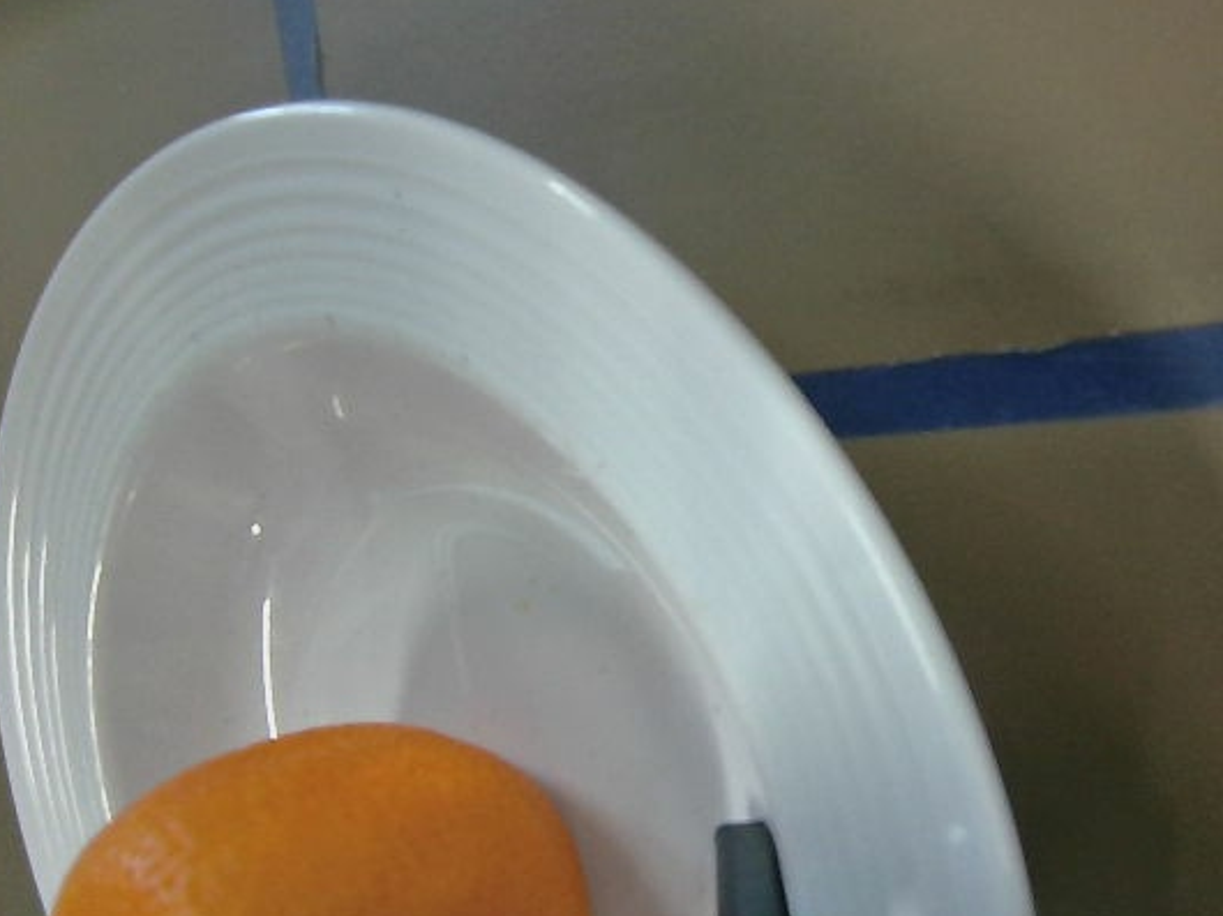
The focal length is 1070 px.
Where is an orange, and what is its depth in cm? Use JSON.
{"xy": [321, 891], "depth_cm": 13.7}
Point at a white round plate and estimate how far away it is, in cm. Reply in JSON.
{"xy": [381, 434], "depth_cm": 16.4}
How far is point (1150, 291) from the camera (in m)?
0.13
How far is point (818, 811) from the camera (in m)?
0.12
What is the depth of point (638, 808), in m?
0.17
